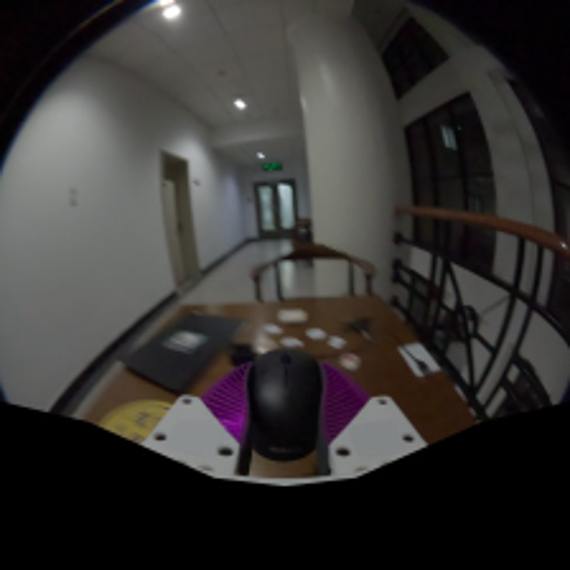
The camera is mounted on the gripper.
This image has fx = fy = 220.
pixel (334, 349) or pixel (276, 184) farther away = pixel (276, 184)
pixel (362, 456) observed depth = 6.0 cm
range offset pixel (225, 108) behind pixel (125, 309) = 90.2 cm
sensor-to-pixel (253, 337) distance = 54.0 cm
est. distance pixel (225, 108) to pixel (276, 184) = 357.7 cm
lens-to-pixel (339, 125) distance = 118.9 cm
